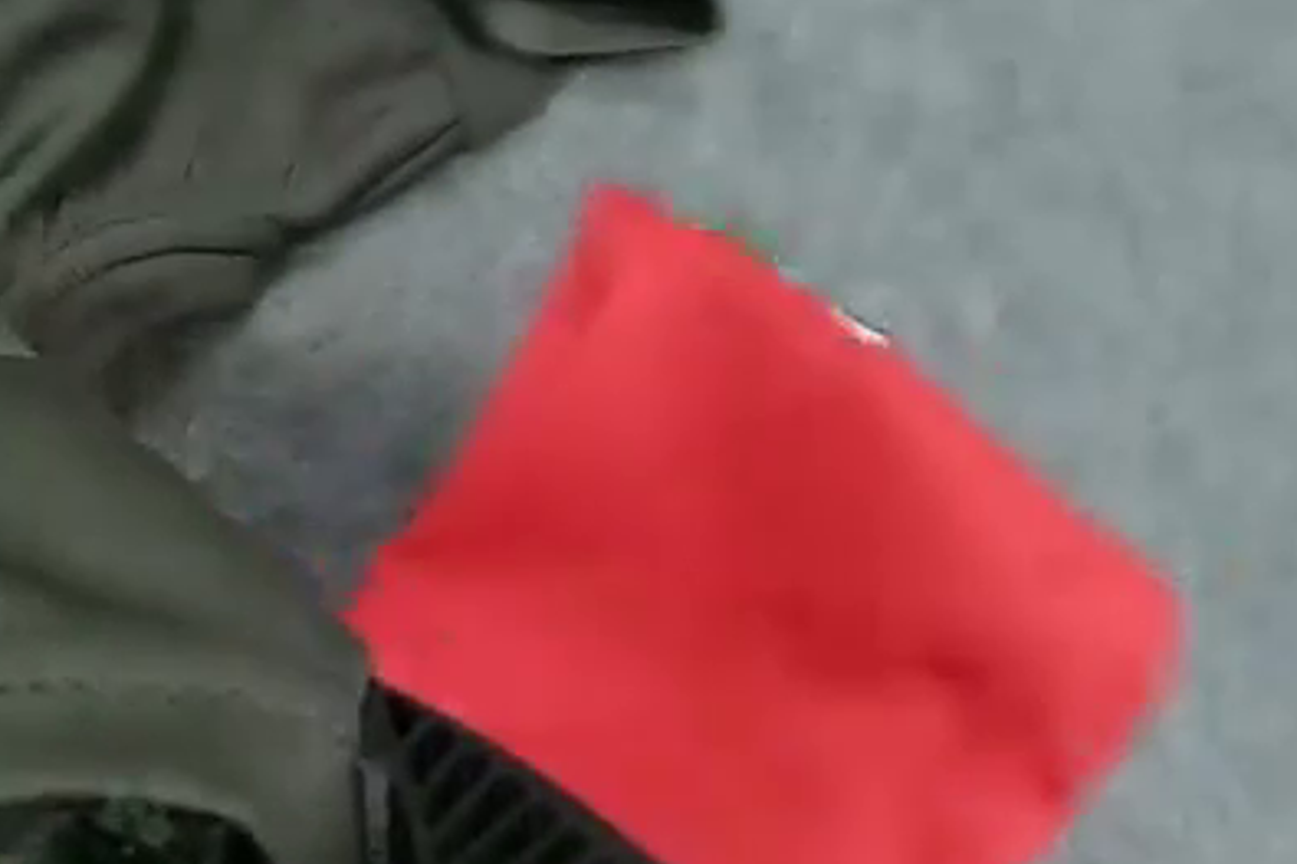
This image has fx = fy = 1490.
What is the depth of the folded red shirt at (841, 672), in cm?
30.3
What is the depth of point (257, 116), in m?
0.314
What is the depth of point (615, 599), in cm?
29.0
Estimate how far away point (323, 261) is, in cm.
32.3
